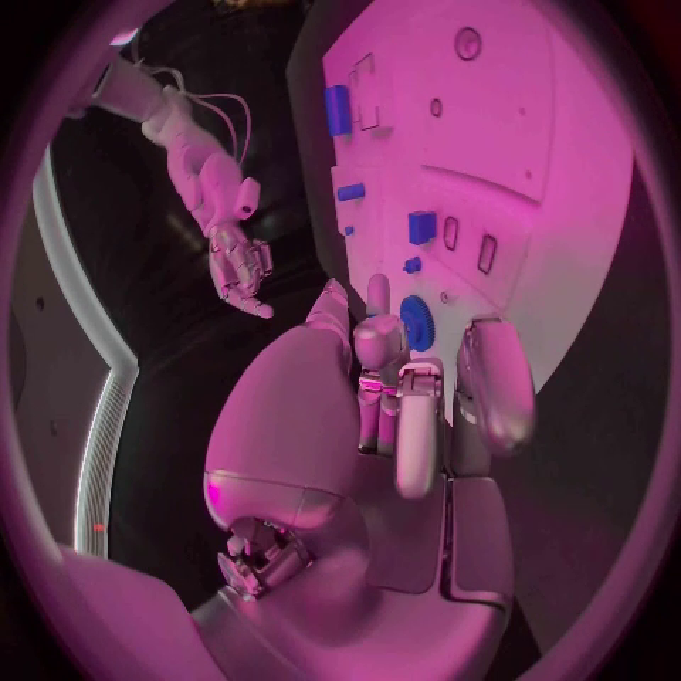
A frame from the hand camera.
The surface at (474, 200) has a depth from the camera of 10.8 cm.
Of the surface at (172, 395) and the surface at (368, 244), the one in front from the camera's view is the surface at (368, 244).
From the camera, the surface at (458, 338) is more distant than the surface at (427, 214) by 2.8 cm.
